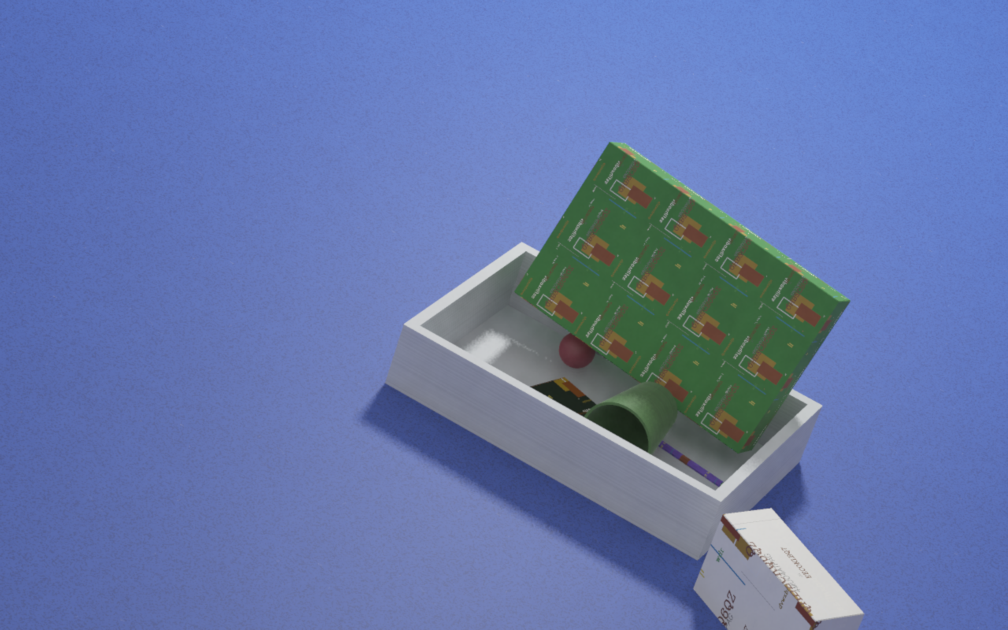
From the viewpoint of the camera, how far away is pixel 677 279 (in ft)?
10.767

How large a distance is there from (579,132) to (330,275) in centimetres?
55.9

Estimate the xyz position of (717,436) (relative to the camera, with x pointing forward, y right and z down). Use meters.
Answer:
(3.271, 0.224, 0.127)

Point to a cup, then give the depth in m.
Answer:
(638, 415), 3.180 m

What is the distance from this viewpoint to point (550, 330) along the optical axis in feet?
11.235

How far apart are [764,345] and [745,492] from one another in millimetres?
167

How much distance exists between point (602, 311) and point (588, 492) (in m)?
0.231

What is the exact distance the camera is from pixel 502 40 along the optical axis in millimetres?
3995

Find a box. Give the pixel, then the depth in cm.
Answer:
(681, 296), 328.1 cm

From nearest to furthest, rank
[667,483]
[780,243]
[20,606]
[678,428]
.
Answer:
1. [20,606]
2. [667,483]
3. [678,428]
4. [780,243]

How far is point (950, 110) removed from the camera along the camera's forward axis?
4202 mm

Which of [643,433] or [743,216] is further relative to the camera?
[743,216]

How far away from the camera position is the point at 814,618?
9.644ft

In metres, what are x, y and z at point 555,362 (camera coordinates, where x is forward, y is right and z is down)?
(3.371, 0.056, 0.051)

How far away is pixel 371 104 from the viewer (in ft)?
12.307

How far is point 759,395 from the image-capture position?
10.676 feet

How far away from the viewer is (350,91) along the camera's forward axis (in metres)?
3.763

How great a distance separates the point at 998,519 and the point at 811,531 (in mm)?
247

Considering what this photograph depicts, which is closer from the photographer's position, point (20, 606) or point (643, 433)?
point (20, 606)
